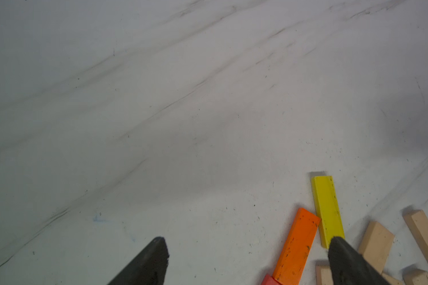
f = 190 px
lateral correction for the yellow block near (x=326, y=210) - right
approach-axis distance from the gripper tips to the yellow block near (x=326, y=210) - 13 cm
